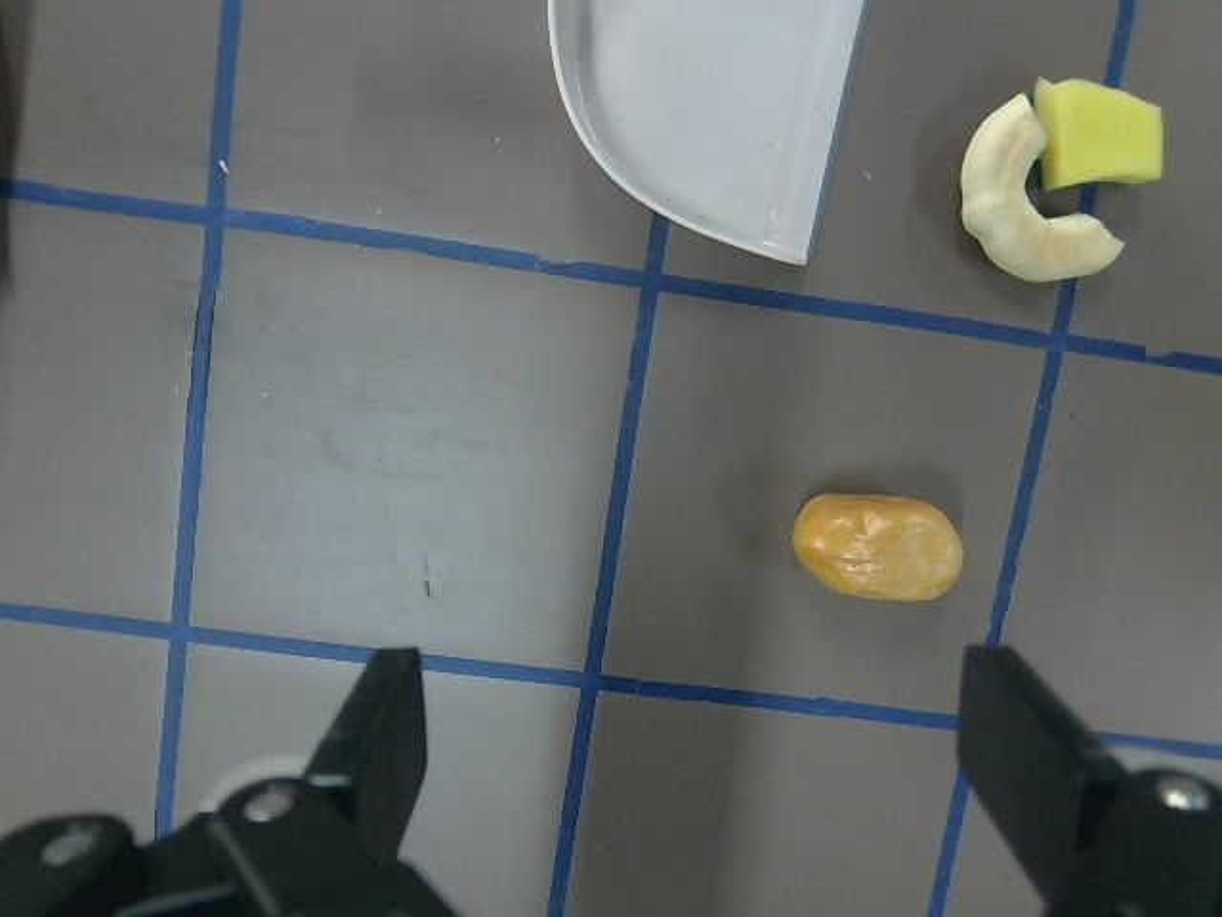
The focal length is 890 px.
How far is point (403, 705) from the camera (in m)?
0.131
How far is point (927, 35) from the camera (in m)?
0.487
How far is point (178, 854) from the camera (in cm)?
9.6
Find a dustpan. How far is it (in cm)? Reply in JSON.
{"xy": [701, 104], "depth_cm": 48.2}
